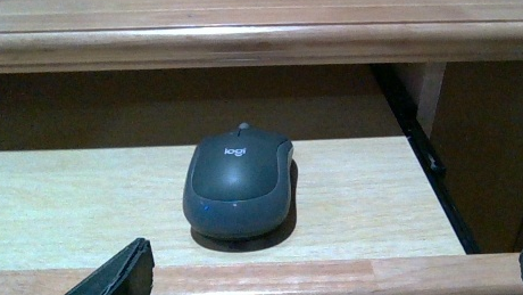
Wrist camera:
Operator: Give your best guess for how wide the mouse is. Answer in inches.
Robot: 2.2 in
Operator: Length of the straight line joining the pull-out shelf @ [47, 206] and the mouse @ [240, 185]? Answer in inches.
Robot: 4.9 in
